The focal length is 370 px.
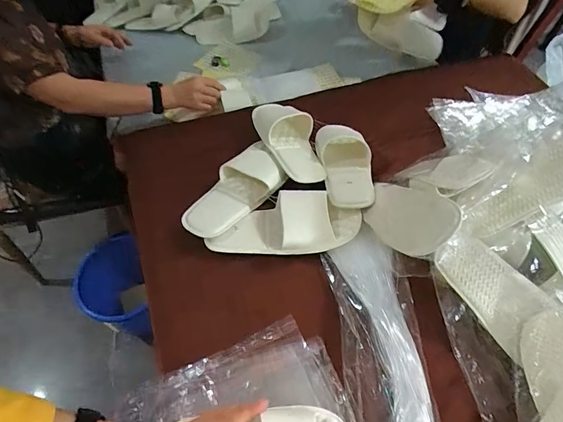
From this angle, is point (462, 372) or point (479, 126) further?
point (479, 126)

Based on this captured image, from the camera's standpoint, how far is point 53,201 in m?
1.070

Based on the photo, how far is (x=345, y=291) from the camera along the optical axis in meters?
0.592

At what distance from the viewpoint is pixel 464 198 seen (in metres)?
0.544

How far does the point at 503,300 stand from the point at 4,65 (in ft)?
3.320

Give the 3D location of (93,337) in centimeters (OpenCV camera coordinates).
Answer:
(-68.0, 46.0, 133.7)

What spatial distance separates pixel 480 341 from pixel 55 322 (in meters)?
1.366

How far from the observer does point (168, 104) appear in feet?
3.042

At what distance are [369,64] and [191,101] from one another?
583mm

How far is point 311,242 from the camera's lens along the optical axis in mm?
617

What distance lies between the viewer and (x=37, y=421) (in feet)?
1.173

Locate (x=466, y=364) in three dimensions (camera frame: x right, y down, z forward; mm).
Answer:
(266, 221, 530)

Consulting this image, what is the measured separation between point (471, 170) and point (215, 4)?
3.210ft

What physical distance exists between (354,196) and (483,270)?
0.767 ft

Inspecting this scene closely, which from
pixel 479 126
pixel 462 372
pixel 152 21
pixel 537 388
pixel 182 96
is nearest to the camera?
pixel 537 388

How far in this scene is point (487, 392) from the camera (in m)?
0.513

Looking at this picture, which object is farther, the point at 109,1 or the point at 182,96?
the point at 109,1

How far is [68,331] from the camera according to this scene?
4.362 ft

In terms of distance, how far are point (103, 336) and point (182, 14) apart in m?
1.140

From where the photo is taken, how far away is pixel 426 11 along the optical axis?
3.368ft

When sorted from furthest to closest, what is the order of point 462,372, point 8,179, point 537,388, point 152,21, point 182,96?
point 152,21, point 8,179, point 182,96, point 462,372, point 537,388

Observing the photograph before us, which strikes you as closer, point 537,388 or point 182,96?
point 537,388

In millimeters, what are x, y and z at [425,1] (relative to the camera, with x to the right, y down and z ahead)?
(390, -569, 1000)
